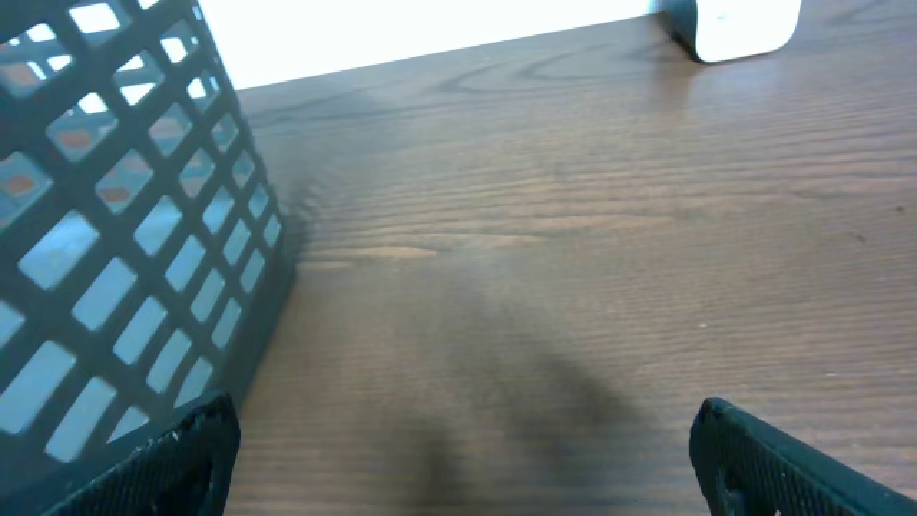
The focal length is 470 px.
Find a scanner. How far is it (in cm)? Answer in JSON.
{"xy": [738, 22], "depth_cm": 41.1}
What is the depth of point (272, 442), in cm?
24.4
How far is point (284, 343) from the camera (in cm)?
28.9
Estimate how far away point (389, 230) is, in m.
0.347
